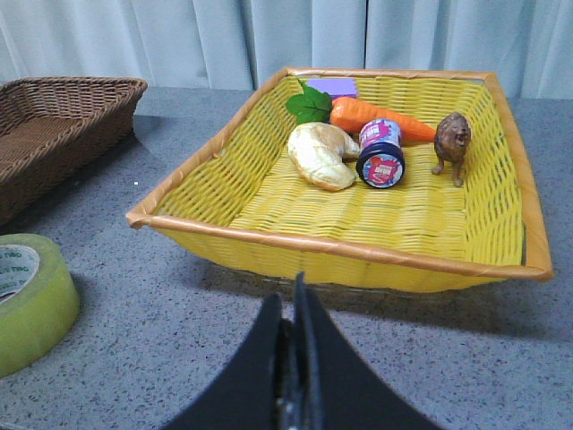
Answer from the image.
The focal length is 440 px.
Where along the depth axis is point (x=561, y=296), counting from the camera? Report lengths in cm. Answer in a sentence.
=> From where the picture was taken, point (x=561, y=296) is about 33.9 centimeters away.
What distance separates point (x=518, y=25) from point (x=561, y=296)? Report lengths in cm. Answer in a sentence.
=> The distance separating point (x=518, y=25) and point (x=561, y=296) is roughly 45.9 centimeters.
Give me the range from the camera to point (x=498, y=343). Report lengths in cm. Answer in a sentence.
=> From where the picture was taken, point (x=498, y=343) is about 30.7 centimeters away.
